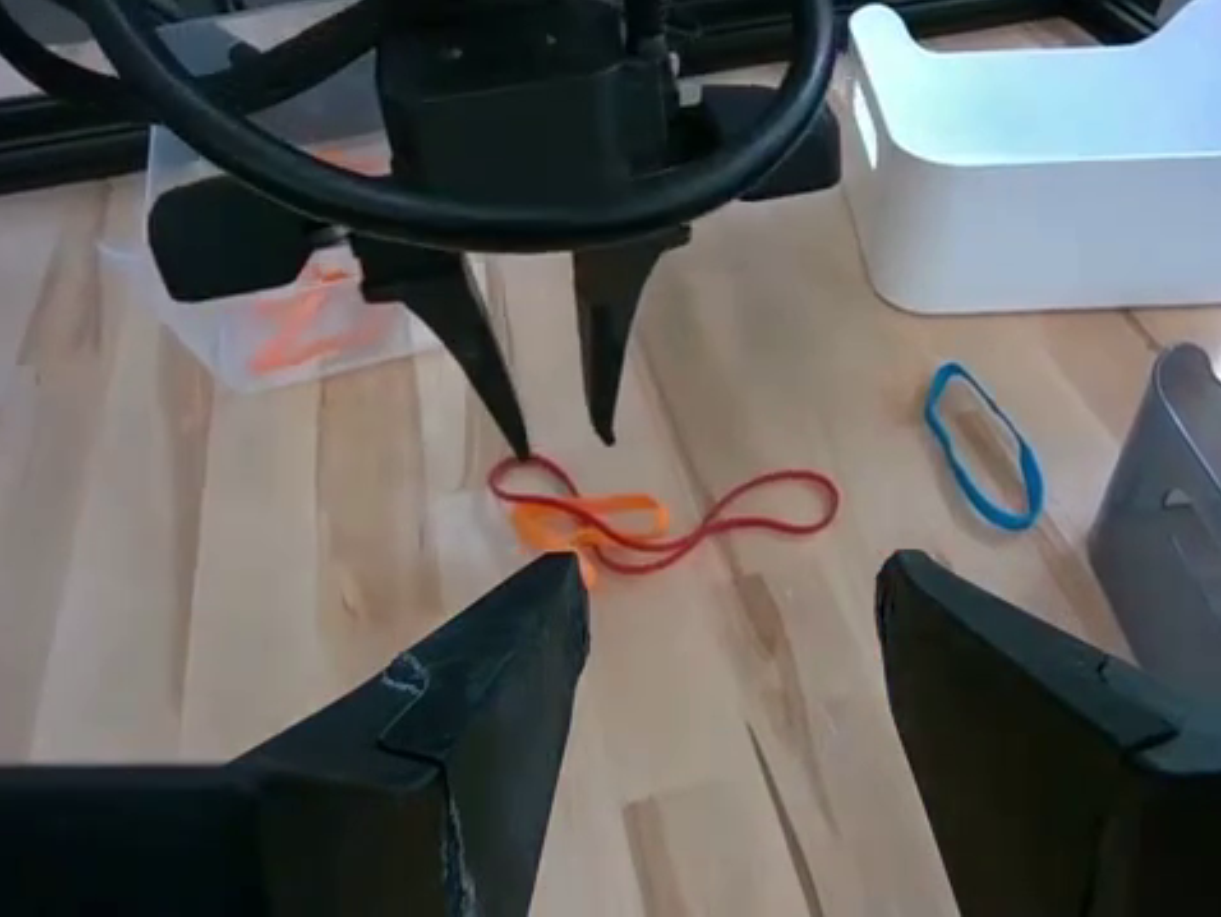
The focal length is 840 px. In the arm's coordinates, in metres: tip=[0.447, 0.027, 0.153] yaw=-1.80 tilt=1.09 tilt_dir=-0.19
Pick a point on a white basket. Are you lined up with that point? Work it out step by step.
White basket: pixel (1081, 177)
Going straight down, the gripper lands at: (741, 901)
Error right in the picture: about 0.140 m
Error up in the picture: about 0.228 m
Picture right, in the arm's axes = (cos(yaw), sin(yaw)) = (cos(-1.80), sin(-1.80)) = (-0.227, -0.974)
Picture up, in the arm's axes = (-sin(yaw), cos(yaw)) = (0.974, -0.227)
Move = error right * picture right + error up * picture up = 0.140 * (-0.227, -0.974) + 0.228 * (0.974, -0.227) = (0.190, -0.188) m
Target = tip + move = (0.447, 0.027) + (0.190, -0.188) = (0.637, -0.161) m
Distance to move = sqrt(0.190^2 + (-0.188)^2) = 0.267 m
Lined up (within 0.02 m)? 0.267 >= 0.02, so no
